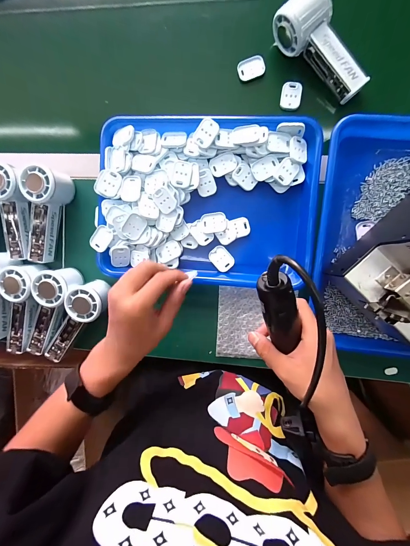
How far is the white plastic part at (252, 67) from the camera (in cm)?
39.9
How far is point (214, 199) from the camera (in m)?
0.380
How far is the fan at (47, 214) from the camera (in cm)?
41.9
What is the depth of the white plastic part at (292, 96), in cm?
39.4
